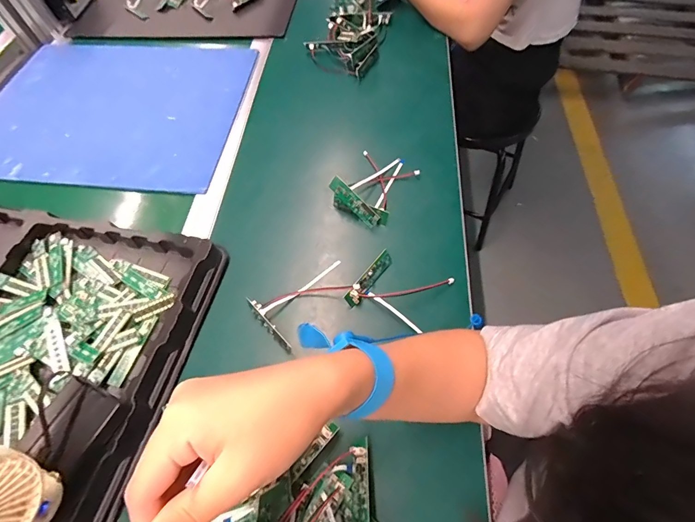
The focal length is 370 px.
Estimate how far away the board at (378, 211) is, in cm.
52.2
